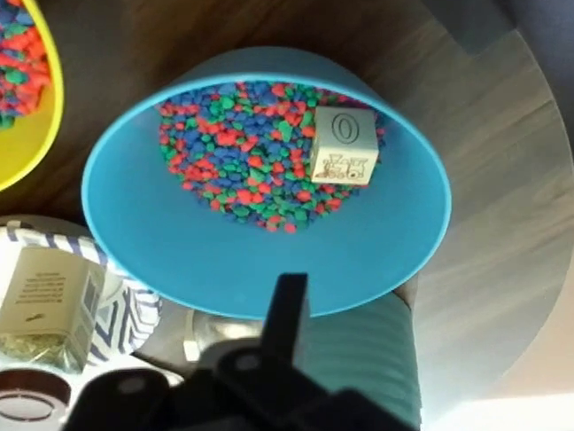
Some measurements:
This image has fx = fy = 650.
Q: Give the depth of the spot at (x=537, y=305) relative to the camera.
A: about 49.4 centimetres
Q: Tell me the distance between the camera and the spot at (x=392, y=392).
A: about 41.8 centimetres
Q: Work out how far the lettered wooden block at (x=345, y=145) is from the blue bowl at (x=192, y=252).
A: about 11.4 centimetres
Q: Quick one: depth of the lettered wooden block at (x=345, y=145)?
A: about 31.7 centimetres
